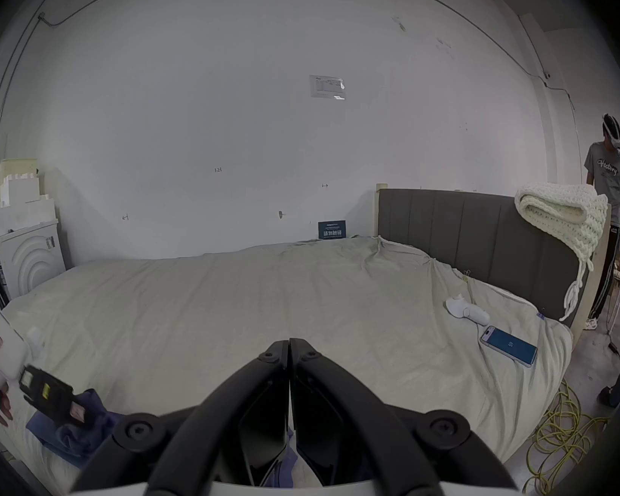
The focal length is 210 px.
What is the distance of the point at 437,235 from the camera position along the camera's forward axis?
0.756 metres

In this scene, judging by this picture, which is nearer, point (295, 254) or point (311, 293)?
point (311, 293)

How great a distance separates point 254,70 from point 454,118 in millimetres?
1579

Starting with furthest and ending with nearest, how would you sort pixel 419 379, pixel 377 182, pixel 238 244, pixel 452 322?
1. pixel 377 182
2. pixel 238 244
3. pixel 452 322
4. pixel 419 379

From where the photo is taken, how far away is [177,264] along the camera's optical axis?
0.902m

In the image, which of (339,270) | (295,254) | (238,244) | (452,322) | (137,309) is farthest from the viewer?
(238,244)

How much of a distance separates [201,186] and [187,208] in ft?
0.486

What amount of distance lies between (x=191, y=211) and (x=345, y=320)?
1.026 metres

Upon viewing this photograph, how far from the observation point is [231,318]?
19.73 inches

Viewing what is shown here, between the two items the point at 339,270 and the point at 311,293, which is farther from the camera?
the point at 339,270

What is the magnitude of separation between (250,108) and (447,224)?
1.137 meters

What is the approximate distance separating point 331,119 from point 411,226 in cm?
77.2

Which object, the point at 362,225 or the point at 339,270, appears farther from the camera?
the point at 362,225

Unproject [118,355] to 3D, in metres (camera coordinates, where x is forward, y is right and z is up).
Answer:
(0.305, -0.417, -0.239)

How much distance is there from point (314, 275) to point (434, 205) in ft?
1.828

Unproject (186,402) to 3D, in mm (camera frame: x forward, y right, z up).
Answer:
(250, -197, -255)

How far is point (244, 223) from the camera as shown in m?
1.168

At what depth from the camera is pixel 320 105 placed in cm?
109.9

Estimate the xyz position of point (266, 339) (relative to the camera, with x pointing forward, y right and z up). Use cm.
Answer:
(42.8, -9.1, -19.8)

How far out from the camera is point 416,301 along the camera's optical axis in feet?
1.772

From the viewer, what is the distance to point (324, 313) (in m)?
0.524

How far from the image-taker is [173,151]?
0.965m

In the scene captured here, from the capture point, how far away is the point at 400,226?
3.306 ft
